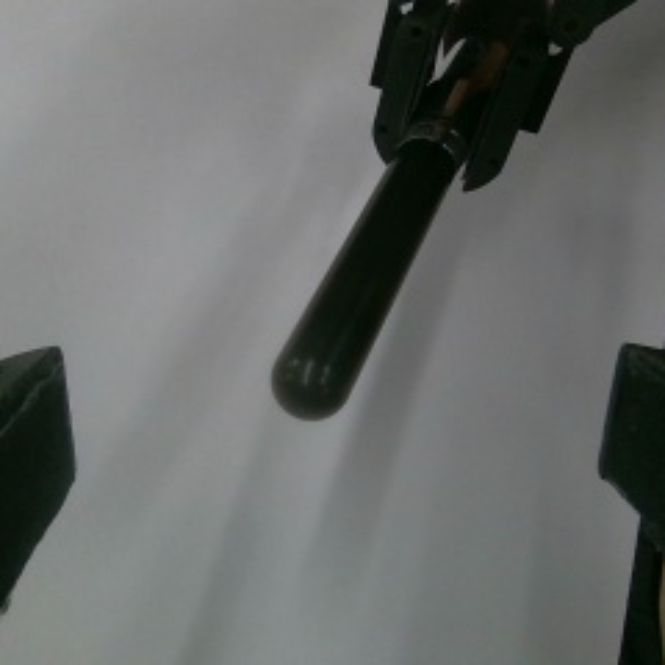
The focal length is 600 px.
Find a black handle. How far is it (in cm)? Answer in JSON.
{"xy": [328, 344], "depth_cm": 12.1}
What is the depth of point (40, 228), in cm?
22.5
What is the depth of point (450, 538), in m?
0.182
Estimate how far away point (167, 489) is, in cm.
18.6
